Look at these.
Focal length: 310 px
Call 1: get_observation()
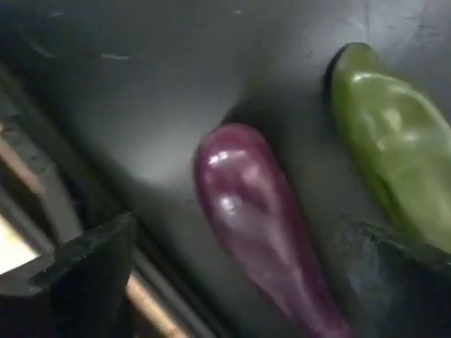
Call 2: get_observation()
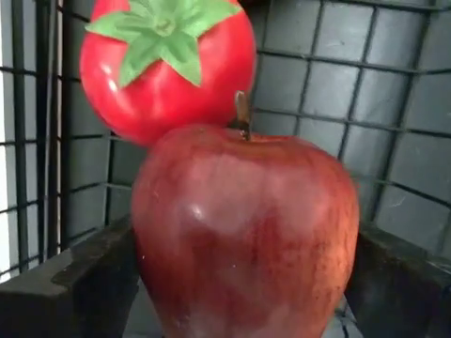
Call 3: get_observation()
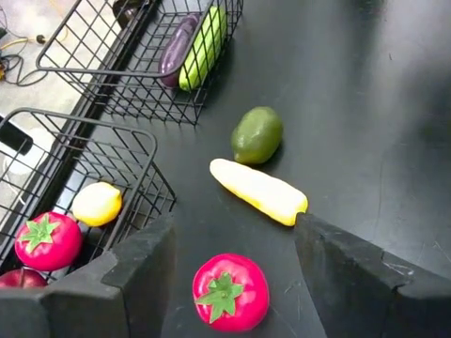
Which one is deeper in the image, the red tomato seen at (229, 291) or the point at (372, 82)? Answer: The point at (372, 82).
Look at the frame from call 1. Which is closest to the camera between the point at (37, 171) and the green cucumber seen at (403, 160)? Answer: The green cucumber seen at (403, 160).
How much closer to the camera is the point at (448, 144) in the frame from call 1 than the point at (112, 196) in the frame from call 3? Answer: 24.2 cm.
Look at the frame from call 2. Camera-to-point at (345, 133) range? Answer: About 16.5 cm.
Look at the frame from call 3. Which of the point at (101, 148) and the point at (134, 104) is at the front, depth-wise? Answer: The point at (101, 148).
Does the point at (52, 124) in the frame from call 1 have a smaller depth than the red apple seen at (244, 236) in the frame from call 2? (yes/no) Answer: No.
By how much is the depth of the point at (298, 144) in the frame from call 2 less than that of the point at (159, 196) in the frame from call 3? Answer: 30.7 cm.
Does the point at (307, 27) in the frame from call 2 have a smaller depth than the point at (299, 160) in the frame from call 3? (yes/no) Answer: Yes.
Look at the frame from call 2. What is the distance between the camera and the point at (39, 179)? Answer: About 16.4 cm.
